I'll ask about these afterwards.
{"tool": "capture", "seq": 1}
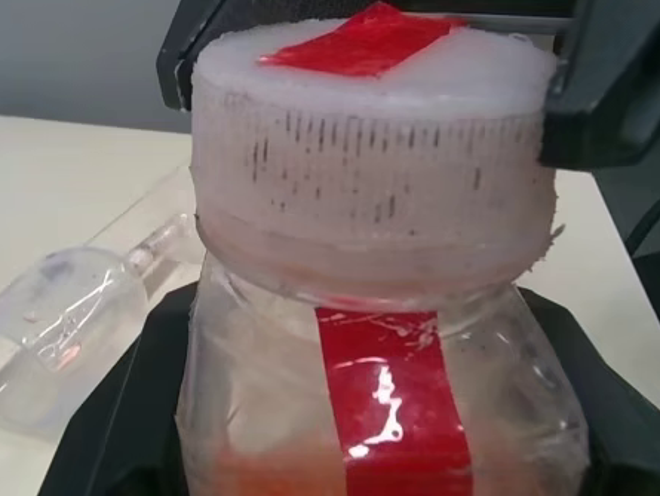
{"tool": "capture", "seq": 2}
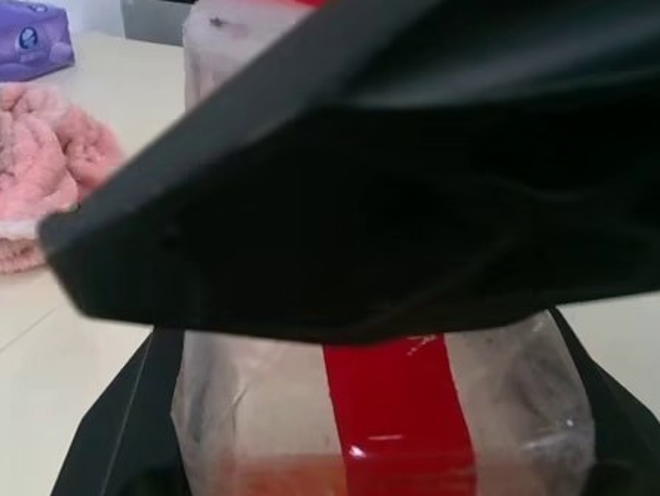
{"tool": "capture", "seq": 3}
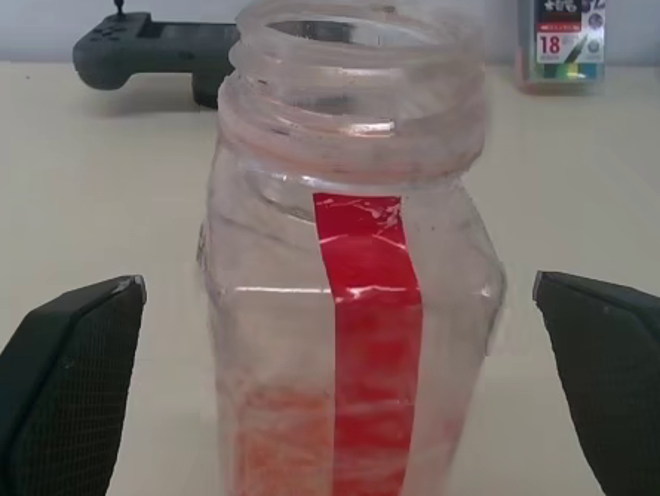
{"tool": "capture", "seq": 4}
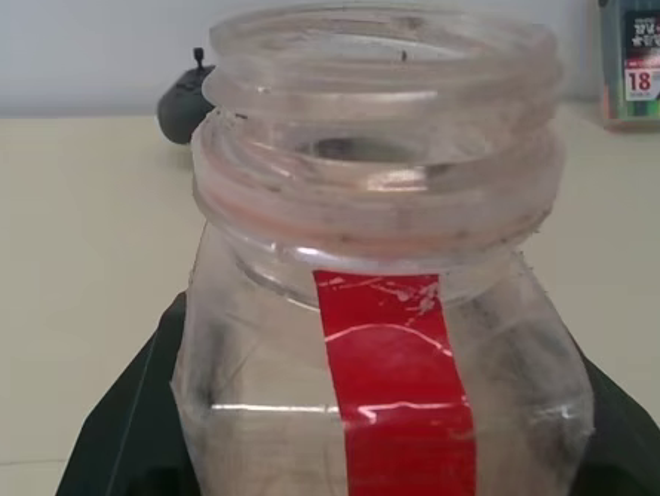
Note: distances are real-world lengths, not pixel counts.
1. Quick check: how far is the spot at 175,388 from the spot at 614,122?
55.2cm.
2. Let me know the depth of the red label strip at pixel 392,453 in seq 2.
5.8cm.
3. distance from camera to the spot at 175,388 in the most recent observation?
6.8cm.
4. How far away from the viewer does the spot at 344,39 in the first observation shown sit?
6.8cm.
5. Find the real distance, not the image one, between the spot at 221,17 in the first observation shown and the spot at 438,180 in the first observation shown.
4.2cm.
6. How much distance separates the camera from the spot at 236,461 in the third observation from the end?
5.9cm.
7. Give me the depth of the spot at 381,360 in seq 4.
6.6cm.
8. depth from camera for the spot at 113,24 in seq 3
44.0cm.
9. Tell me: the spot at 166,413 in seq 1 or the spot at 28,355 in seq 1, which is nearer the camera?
The spot at 166,413 in seq 1.
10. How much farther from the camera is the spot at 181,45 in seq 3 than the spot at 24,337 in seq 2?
15.8cm.
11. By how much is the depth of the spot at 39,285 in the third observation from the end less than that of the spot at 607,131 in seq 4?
22.6cm.
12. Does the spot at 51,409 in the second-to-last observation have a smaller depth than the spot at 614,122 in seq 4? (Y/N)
Y.
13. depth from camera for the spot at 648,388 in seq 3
7.4cm.
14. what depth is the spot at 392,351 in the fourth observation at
6.6cm.
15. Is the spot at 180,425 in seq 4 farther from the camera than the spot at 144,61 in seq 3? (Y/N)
N.
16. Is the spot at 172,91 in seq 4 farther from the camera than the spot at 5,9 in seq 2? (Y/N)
N.
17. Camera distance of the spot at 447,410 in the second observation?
6.2cm.
